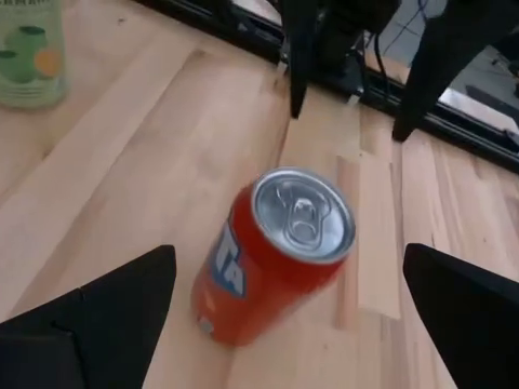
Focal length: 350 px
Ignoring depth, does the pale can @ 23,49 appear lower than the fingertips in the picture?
No.

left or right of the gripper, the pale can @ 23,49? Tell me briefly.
Going by the photo, left.

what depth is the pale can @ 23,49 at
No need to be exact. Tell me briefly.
Roughly 10 in from the viewpoint.

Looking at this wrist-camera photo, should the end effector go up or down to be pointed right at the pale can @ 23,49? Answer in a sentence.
Go up.

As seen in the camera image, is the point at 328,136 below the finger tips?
No.

